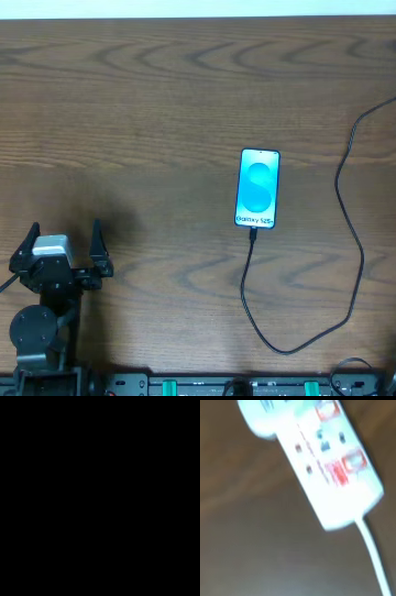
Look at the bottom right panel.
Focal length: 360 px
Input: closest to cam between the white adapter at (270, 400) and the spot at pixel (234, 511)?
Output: the white adapter at (270, 400)
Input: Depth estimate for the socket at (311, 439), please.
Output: ~33.0 centimetres
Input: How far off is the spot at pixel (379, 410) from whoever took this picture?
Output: ~34.8 centimetres
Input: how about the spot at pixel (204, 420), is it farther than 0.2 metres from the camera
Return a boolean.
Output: true
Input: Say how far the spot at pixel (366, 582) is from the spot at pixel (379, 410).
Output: ~16.4 centimetres
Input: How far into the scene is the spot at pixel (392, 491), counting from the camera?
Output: ~35.1 centimetres
